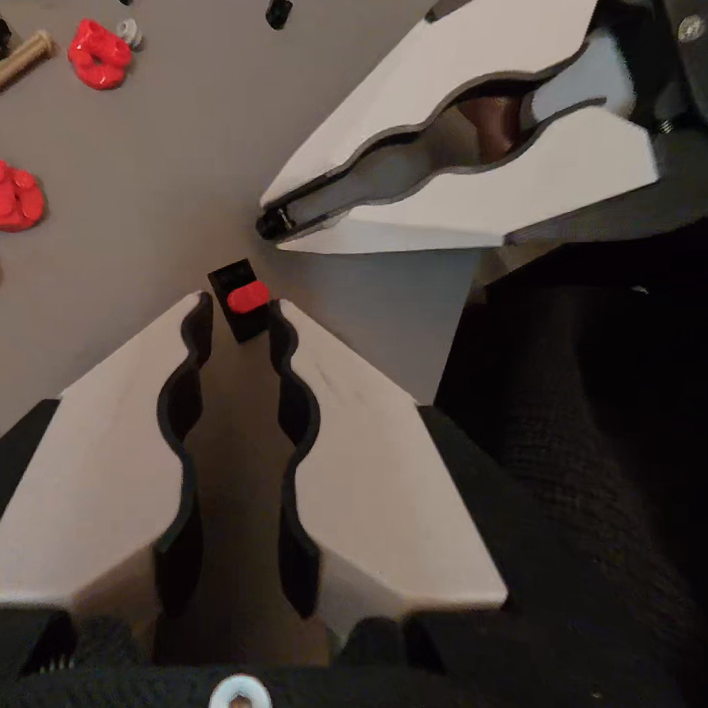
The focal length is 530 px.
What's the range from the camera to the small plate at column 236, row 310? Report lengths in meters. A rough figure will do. 0.16m
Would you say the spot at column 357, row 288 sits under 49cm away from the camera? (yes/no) yes
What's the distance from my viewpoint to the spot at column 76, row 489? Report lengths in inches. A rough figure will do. 3in
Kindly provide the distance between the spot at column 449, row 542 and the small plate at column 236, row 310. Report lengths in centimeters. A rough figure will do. 11cm
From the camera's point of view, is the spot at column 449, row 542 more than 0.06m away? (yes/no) yes
